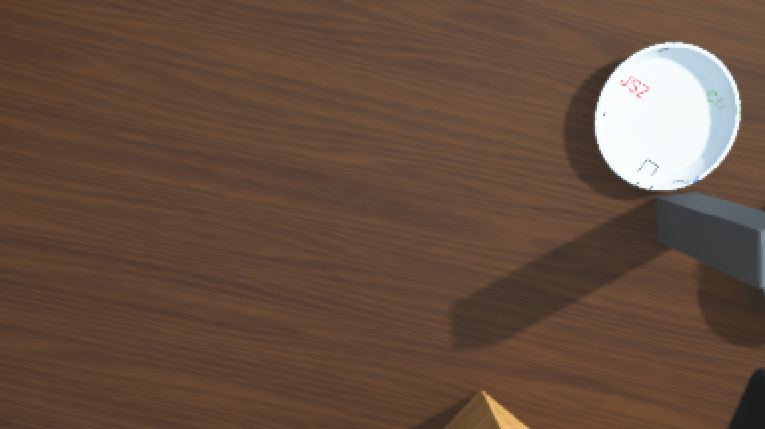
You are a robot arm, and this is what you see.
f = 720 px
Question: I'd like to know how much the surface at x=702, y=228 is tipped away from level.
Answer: 90 deg.

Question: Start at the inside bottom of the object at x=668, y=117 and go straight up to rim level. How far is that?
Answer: 0.8 cm.

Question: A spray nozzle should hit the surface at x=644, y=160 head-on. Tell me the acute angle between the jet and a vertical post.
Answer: 1 deg.

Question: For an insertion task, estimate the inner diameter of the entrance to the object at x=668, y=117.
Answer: 6.3 cm.

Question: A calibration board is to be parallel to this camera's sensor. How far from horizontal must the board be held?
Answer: 11 deg.

